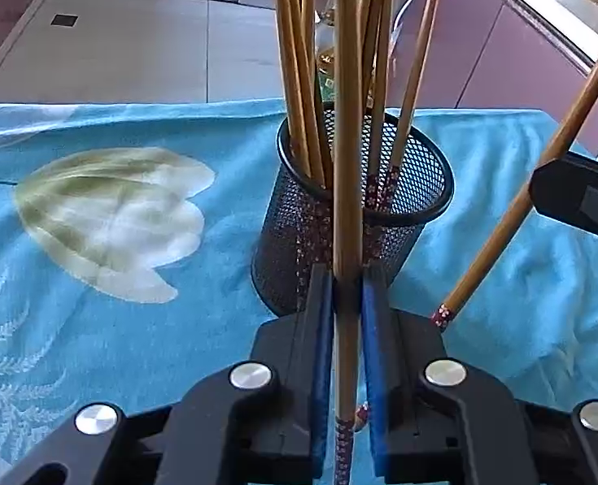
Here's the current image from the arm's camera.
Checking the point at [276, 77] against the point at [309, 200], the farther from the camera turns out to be the point at [276, 77].
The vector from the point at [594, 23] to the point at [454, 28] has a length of 434mm.
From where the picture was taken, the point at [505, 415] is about 72mm away.
